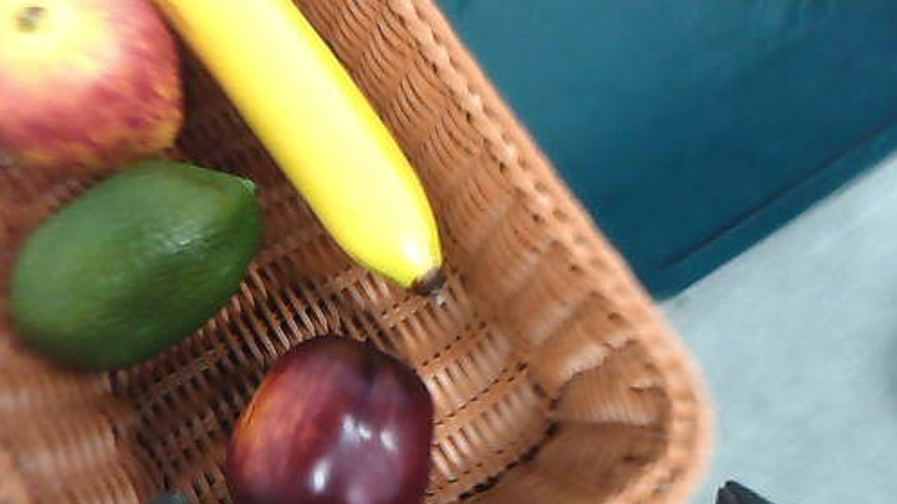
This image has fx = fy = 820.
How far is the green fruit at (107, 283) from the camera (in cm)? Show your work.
True span ≈ 8.6 cm
Endpoints: (26, 339), (252, 184)
Span in the image = √((252 − 26)² + (339 − 184)²) = 274 px
Depth = focal length × true span ÷ span in the image = 820 × 8.6 ÷ 274 = 25.7 cm
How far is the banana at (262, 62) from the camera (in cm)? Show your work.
True span ≈ 3.7 cm
Endpoints: (226, 93), (308, 24)
Span in the image = √((308 − 226)² + (93 − 24)²) = 107 px
Depth = focal length × true span ÷ span in the image = 820 × 3.7 ÷ 107 = 28.4 cm
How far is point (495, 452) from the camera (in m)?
0.29
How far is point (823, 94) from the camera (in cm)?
34.0
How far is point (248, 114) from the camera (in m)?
0.29
